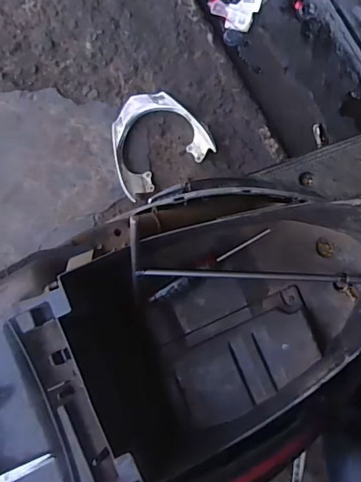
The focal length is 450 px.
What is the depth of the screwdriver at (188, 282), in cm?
59.4
